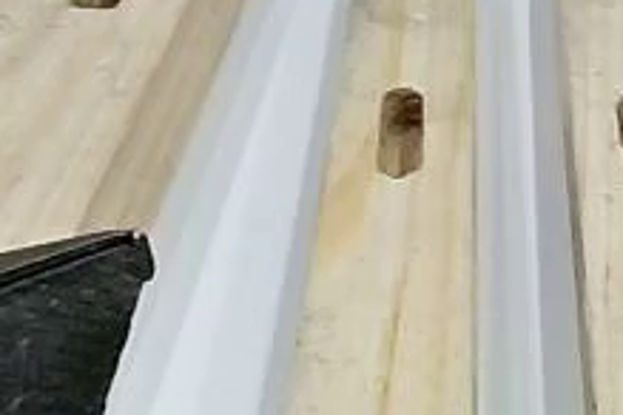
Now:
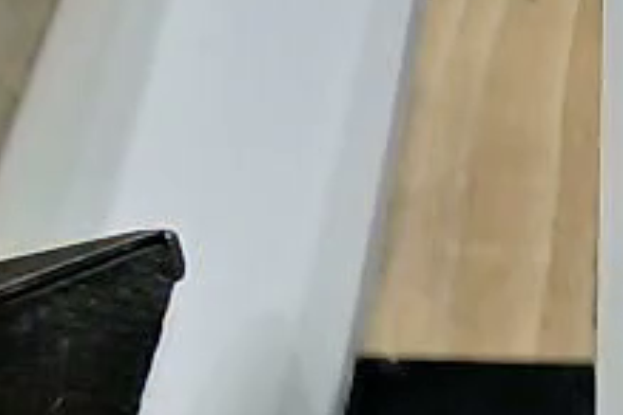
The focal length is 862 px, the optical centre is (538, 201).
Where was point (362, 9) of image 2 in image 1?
out of view
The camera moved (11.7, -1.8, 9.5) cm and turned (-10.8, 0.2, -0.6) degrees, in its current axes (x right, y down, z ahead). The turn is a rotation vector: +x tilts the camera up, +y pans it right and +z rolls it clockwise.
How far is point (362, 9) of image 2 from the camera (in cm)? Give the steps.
Same point in image 1: out of view, so can't triangulate
Depth ≈ 13.8 cm
